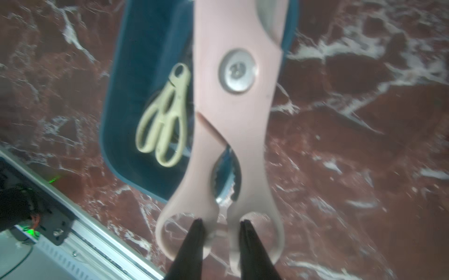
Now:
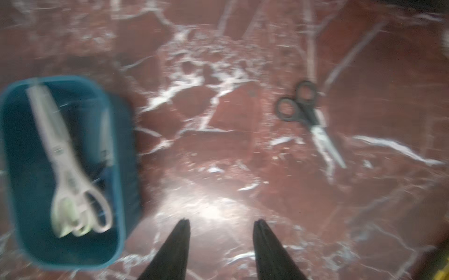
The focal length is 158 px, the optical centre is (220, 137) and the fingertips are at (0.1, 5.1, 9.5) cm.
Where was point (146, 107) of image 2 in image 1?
[291, 53]
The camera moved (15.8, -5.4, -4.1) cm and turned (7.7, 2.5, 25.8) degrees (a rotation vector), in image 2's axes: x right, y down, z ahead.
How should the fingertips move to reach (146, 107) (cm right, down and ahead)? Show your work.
Same point in image 1: (291, 53)
Lens distortion: small
With the camera's turn undone = (291, 53) rotated by (-7.7, -2.5, -25.8) degrees = (243, 60)
Parallax in x = 243 - 146 = 97 px
Pixels from centre = 243 - 220 = 23 px
Depth = (focal length * move right - pixels from centre * move ahead) / parallax = (158 * 15.8 - 23 * (-4.1)) / 97 = (2496.4 - (-94.3)) / 97 = 2590.7 / 97 = 26.7 cm
Right of the camera ≈ -12.5 cm
Down from the camera ≈ -4.8 cm
From the fingertips = (right, down, depth) - fingertips = (-12.5, -4.8, 26.7) - (0.1, 5.1, 9.5) = (-12.6, -9.9, 17.2) cm
Is that point where the fingertips would close? no
